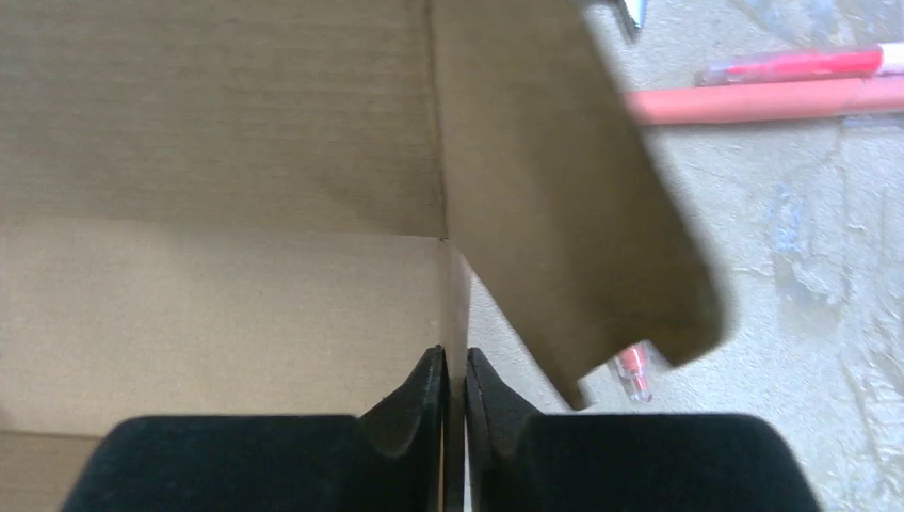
How far must the arm move sideways so the gripper is aligned with the pink pen located at x=865, y=61?
=> 13.0 cm right
depth of the pink pen located at x=865, y=61
=> Approx. 14.5 cm
